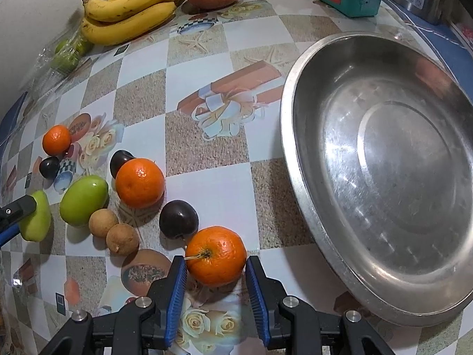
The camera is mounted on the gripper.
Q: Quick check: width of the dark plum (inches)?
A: 1.1 inches
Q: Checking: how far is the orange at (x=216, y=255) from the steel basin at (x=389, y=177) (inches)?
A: 5.4 inches
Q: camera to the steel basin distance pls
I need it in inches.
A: 4.6 inches
